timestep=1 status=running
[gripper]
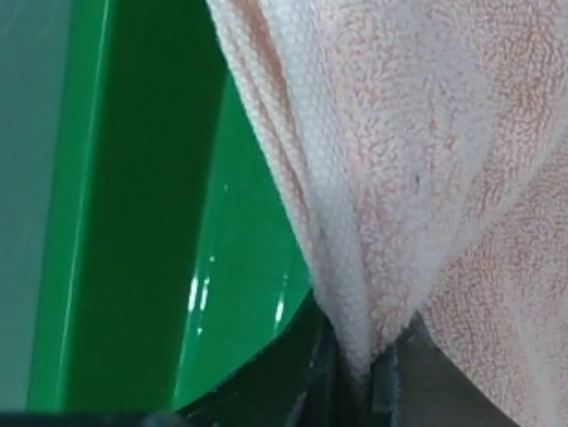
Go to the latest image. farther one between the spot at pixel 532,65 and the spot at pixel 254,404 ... the spot at pixel 532,65
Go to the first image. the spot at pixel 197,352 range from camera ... 24.9 cm
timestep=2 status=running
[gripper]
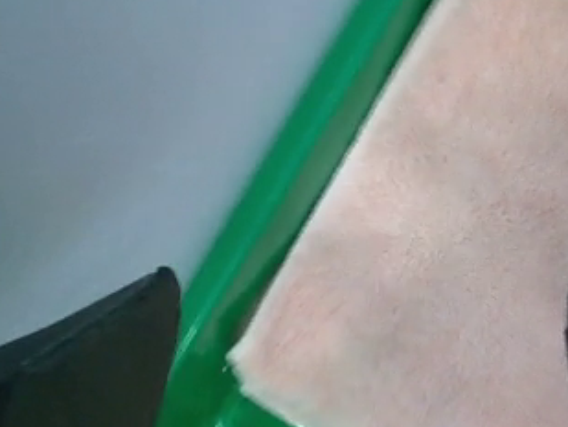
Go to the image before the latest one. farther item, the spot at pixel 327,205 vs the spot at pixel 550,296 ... the spot at pixel 550,296
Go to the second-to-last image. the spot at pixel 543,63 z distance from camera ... 13.8 cm
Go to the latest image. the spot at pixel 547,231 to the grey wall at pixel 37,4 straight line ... 16.8 cm
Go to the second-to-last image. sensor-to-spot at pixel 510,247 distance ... 15.6 cm
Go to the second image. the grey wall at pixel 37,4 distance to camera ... 12.9 cm
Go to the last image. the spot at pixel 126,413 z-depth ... 12.8 cm
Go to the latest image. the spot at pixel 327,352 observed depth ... 25.4 cm
